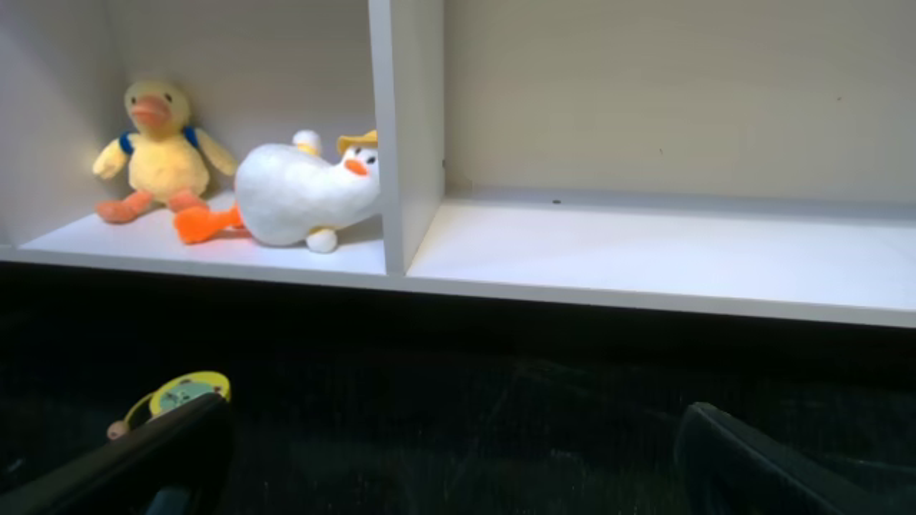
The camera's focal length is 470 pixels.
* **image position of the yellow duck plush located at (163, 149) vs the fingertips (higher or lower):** Higher.
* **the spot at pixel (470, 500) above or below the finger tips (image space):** Below.
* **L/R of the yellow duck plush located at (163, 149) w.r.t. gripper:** Left.
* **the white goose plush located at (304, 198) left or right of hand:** Left.
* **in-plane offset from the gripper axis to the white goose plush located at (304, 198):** Left 11.3cm, down 4.5cm.
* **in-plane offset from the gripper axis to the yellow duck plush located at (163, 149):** Left 26.8cm, down 3.5cm.
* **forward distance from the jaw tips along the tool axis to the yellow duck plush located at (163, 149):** 33.6cm.
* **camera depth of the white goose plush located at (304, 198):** 33.5cm.
